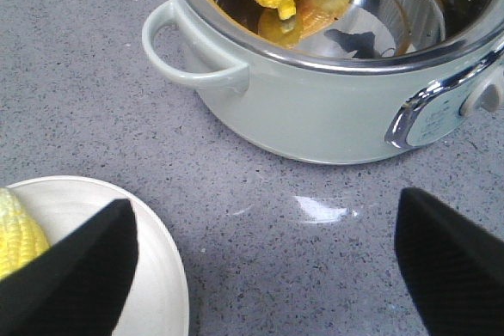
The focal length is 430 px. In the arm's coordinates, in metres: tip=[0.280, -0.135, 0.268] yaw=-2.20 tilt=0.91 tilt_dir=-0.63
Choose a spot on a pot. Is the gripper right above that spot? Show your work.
Pot: pixel (327, 115)
Going straight down, the gripper lands at: (261, 306)
Offset right in the picture ≈ 0.039 m
Offset up in the picture ≈ 0.095 m
Picture right, in the arm's axes = (cos(yaw), sin(yaw)) = (cos(-2.20), sin(-2.20)) = (-0.589, -0.808)
Picture up, in the arm's axes = (-sin(yaw), cos(yaw)) = (0.808, -0.589)
Move = offset right × picture right + offset up × picture up = 0.039 × (-0.589, -0.808) + 0.095 × (0.808, -0.589) = (0.054, -0.087) m
New position = tip + move = (0.280, -0.135) + (0.054, -0.087) = (0.334, -0.222) m
Length of the move = √(0.054² + (-0.087)²) = 0.102 m
Lined up (within 0.02 m)? 0.102 ≥ 0.02, so no
